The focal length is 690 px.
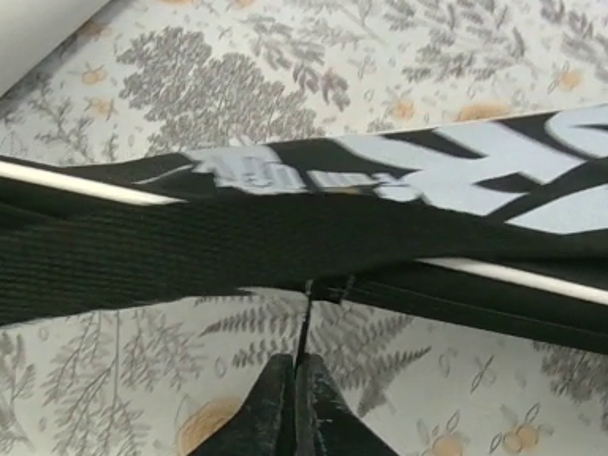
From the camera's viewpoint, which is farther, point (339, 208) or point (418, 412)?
point (418, 412)

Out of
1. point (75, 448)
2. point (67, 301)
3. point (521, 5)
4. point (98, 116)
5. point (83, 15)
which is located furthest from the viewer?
point (521, 5)

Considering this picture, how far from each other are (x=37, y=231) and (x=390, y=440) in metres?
0.215

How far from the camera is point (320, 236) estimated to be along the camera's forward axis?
0.134 meters

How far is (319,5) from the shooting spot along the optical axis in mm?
477

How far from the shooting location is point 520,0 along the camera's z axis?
48.0 centimetres

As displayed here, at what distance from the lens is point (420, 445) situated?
0.295 m

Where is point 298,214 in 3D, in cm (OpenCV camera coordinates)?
(-0.1, -0.2, 13.3)

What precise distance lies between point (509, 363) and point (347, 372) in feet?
0.250

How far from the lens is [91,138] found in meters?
0.405

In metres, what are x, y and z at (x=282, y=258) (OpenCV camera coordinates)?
(-0.004, 0.006, 0.131)

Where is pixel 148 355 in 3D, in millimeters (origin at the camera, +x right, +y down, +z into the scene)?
(-74, 61, 322)

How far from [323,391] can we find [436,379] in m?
0.213

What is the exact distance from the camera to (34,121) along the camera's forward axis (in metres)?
0.414

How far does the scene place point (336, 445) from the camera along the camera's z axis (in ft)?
0.294

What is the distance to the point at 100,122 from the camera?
1.356 ft

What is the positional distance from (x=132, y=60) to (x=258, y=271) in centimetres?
35.0

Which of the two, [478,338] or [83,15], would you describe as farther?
[83,15]

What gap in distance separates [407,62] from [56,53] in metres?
0.226

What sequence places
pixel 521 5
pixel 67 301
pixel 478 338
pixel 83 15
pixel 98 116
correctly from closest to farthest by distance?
pixel 67 301 → pixel 478 338 → pixel 98 116 → pixel 83 15 → pixel 521 5

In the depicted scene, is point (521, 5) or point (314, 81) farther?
point (521, 5)

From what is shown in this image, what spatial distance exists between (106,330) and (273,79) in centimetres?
19.1

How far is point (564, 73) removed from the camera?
437 millimetres
